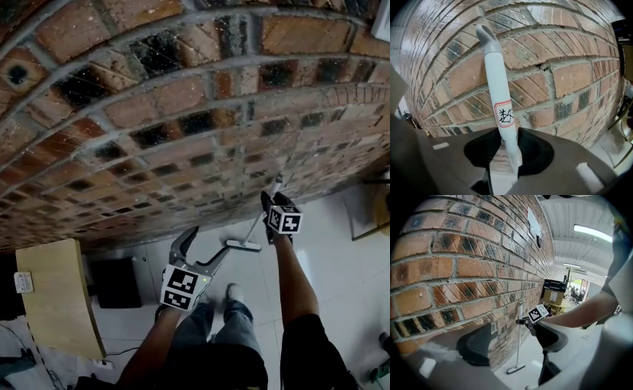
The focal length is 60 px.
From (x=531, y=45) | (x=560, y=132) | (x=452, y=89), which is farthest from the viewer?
(x=560, y=132)

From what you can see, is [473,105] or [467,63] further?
[473,105]

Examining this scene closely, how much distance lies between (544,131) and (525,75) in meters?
0.127

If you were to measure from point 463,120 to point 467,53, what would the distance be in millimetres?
136

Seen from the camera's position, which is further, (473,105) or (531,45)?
(473,105)

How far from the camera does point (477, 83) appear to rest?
0.088 metres

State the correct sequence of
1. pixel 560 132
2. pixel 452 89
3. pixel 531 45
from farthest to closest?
pixel 560 132
pixel 452 89
pixel 531 45

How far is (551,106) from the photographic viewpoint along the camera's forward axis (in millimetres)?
99

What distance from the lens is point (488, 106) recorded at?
10.1 centimetres

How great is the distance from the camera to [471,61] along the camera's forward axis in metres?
0.077

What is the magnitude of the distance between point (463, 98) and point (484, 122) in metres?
0.062

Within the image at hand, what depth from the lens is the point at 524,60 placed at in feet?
0.249

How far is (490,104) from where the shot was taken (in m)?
0.100

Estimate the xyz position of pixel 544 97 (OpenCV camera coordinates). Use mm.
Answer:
(53, 1, 94)

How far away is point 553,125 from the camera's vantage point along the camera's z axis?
11.3cm

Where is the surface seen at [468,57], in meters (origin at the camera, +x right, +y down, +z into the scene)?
(-0.067, -0.063, 0.074)

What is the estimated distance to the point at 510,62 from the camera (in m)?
0.079

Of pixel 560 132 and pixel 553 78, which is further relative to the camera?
pixel 560 132

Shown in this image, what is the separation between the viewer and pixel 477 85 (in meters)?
0.089

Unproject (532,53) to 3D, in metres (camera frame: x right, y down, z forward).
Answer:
(0.029, -0.060, 0.072)

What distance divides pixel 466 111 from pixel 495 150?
93 millimetres

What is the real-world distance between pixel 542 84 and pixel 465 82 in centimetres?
12.4

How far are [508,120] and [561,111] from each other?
0.107m
